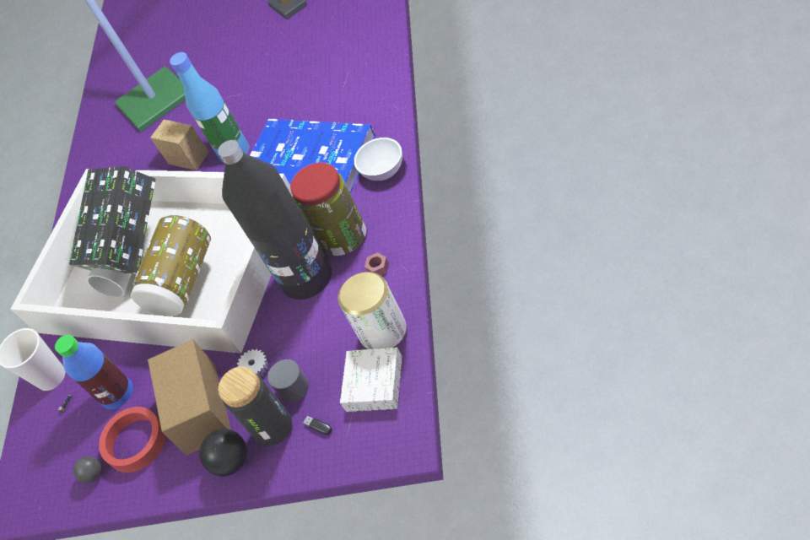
How far off is the cup @ (38, 365) from whoever took this picture in centimeters? Round it. Don't use digits. Answer: one hundred fifty-one centimetres
How far off is the surface at (251, 253) from whoever took this picture in centimeters? Round it. Don't use digits. Answer: one hundred fifty-two centimetres
How far off is the bowl @ (379, 159) from whoever took this picture in centimeters? Round it. Don't use digits. Answer: one hundred sixty-six centimetres
How far off is the box @ (112, 219) from whoever took this picture in centimeters? Round it. Don't use digits. Answer: one hundred fifty-seven centimetres
How far off is the surface at (180, 207) from whoever took this picture in centimeters? Round it. Don't use digits. Answer: one hundred seventy-three centimetres
How far off is the nut @ (375, 261) from whoever took this picture in centimeters? Round it. Don't use digits. Answer: one hundred fifty-three centimetres
